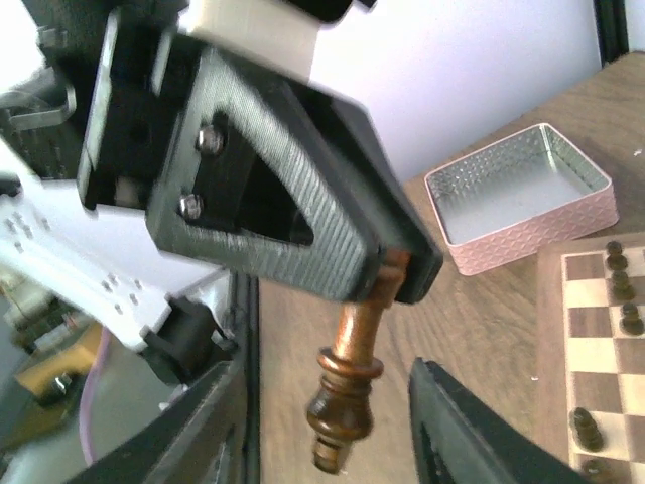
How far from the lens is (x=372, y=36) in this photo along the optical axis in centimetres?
61.7

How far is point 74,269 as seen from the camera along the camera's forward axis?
1.342ft

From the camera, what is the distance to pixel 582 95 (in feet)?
1.968

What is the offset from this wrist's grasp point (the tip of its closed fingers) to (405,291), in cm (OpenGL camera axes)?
(1.9, 2.2, -0.2)

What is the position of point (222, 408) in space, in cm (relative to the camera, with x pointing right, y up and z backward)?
(-2.0, -3.4, -8.0)

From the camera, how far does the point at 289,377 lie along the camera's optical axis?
492mm

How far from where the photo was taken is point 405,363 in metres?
0.419

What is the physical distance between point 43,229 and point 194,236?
14.81 inches

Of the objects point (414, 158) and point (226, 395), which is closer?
point (226, 395)

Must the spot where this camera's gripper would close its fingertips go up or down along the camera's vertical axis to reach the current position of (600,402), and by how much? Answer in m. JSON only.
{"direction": "down", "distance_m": 0.081}

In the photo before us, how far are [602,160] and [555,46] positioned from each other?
302mm

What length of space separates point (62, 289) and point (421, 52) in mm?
611

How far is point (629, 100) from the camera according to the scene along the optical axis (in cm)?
53.6

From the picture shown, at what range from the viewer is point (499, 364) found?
14.35 inches

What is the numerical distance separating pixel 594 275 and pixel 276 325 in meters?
0.398

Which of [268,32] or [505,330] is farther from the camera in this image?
[505,330]

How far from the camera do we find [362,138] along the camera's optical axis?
0.119 metres

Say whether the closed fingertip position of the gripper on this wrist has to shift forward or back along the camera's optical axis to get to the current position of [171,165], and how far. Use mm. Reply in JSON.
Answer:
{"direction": "forward", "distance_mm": 33}

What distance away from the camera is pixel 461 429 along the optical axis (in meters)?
0.065

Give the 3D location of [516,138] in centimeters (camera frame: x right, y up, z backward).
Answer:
(26.6, 14.0, -53.0)

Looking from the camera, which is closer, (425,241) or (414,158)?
(425,241)

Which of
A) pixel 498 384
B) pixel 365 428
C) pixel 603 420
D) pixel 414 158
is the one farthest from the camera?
pixel 414 158

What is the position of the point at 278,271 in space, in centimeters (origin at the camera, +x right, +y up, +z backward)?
(-1.0, -0.7, -9.6)

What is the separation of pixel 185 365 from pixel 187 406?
0.409 m

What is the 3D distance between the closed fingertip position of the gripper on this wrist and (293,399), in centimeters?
39.8

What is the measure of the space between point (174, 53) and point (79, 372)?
0.862 meters

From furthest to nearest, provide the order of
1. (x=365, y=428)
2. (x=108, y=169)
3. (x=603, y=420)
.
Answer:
(x=603, y=420), (x=108, y=169), (x=365, y=428)
